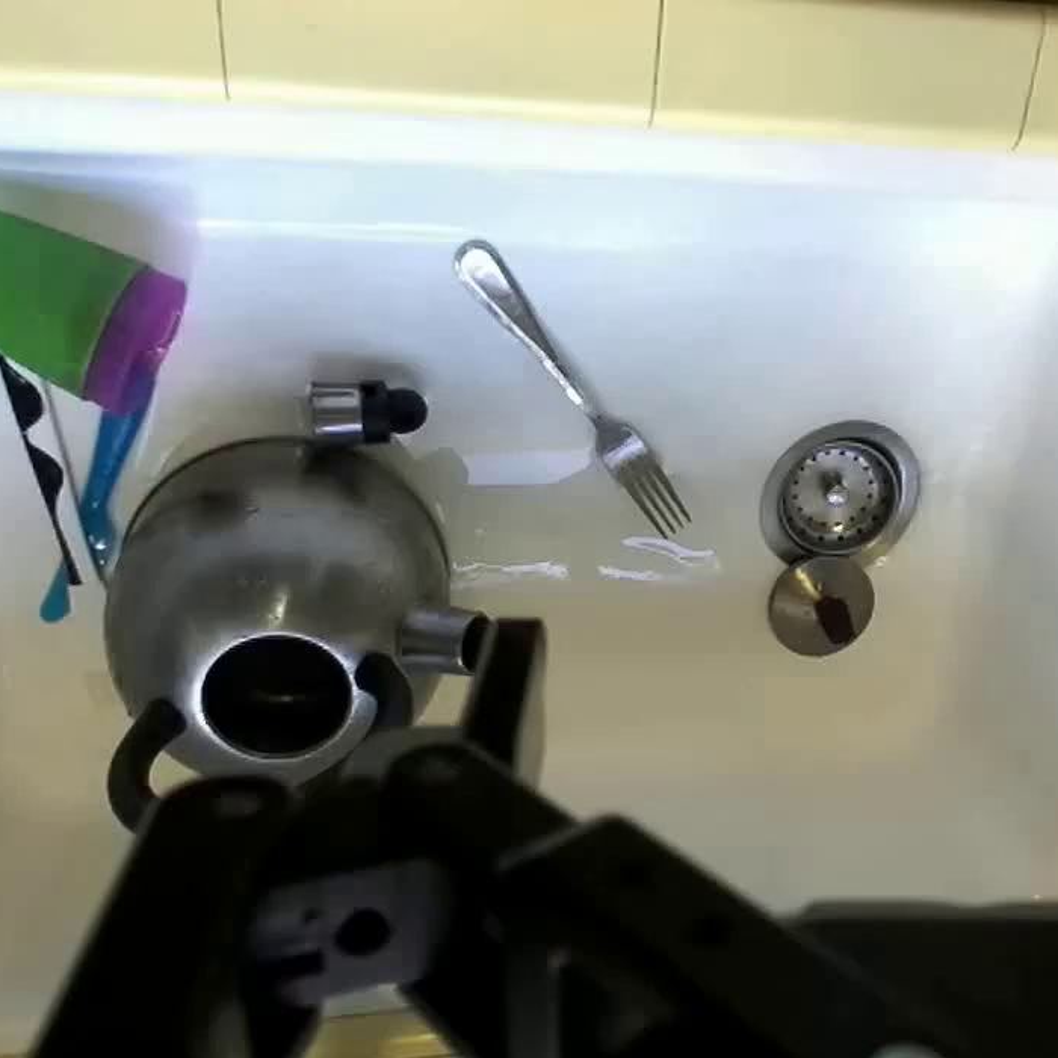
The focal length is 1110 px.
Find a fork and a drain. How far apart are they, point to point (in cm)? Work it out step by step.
Fork: pixel (629, 458), depth: about 67.7 cm
Drain: pixel (838, 496), depth: about 73.6 cm
Difference in the image plane: about 14.0 cm
Depth difference = 73.6 - 67.7 = 5.9 cm
Straight-line distance = sqrt(difference in the image plane^2 + depth difference^2) = sqrt(14.0^2 + 5.9^2) = 15.2 cm
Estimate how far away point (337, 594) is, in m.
0.571
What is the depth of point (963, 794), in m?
0.817
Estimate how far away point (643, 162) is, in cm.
44.6
